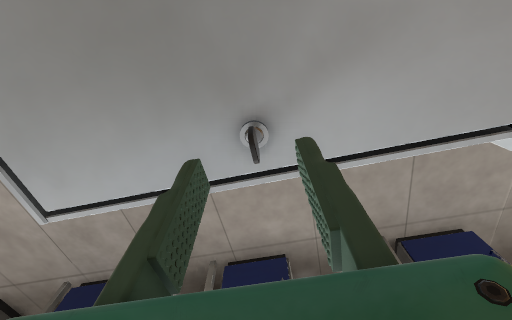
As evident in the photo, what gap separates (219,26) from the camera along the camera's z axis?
0.153 meters

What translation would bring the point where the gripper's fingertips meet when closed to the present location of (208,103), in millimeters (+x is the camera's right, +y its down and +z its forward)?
(-34, -43, 31)

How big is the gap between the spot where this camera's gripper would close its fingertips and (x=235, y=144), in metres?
0.051

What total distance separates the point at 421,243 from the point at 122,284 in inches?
72.16

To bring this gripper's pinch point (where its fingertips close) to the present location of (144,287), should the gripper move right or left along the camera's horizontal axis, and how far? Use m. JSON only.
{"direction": "left", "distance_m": 0.032}

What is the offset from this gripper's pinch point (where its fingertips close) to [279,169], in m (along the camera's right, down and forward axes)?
(0.026, 0.010, 0.068)

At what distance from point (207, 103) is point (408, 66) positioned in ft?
0.499

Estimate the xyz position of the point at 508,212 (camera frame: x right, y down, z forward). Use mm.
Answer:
(1636, 340, 1464)

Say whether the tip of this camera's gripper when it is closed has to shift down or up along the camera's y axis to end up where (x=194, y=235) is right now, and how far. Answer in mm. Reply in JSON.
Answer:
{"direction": "down", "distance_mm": 38}

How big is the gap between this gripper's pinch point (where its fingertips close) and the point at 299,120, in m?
0.062

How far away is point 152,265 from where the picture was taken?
3.05 inches

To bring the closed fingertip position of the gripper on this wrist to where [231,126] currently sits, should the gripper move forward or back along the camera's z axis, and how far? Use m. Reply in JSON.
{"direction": "forward", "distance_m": 0.040}

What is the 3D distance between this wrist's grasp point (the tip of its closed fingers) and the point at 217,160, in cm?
6.3

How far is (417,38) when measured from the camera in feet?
0.515

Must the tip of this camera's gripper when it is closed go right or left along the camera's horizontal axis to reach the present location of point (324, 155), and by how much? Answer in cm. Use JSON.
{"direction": "right", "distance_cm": 6.4}

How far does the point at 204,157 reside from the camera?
200mm

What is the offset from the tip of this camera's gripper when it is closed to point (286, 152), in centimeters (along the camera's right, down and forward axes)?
(3.0, -0.5, 5.1)

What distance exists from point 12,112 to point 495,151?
1.874 meters

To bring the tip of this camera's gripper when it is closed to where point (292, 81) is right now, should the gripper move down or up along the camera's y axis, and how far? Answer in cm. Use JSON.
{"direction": "up", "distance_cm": 5.8}

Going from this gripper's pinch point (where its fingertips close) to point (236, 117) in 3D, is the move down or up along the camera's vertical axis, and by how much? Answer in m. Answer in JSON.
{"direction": "up", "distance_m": 0.033}
